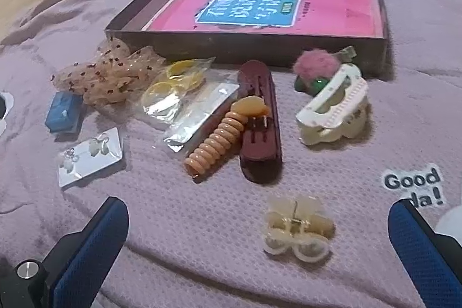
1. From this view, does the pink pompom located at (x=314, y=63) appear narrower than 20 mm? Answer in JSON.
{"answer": false}
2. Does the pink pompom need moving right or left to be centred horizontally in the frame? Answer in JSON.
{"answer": "left"}
